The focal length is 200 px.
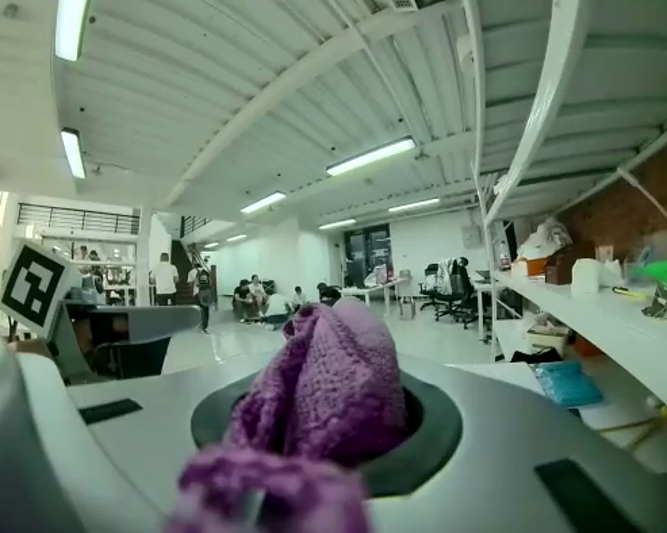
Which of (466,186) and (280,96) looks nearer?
(280,96)

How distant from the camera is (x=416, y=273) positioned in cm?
521.6

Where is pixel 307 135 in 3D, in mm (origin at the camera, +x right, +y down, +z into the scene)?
(-340, -1724, 2357)

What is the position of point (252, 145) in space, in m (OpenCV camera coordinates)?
(-1.140, -1.675, 2.423)

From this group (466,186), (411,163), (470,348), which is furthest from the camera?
(466,186)

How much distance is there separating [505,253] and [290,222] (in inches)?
171.59

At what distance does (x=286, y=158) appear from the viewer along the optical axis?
287.9 centimetres

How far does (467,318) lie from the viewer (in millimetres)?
3349

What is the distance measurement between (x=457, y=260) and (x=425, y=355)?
2319 mm

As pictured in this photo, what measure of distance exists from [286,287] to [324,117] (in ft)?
12.72

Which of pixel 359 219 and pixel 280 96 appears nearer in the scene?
pixel 280 96

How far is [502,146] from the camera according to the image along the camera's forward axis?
3.285 ft

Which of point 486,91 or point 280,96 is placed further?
point 280,96

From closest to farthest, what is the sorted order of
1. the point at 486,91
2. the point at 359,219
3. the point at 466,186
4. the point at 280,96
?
the point at 486,91 < the point at 280,96 < the point at 466,186 < the point at 359,219

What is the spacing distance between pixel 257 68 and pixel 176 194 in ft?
9.90

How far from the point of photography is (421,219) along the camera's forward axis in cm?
506.9

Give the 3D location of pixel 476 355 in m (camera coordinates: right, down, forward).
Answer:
(1.746, 1.120, 2.130)

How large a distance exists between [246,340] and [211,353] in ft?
2.51

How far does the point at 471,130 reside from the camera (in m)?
2.21

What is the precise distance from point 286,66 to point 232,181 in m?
2.62

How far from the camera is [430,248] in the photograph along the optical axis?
5.07m

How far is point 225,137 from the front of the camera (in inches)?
75.00

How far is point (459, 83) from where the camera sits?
1426mm
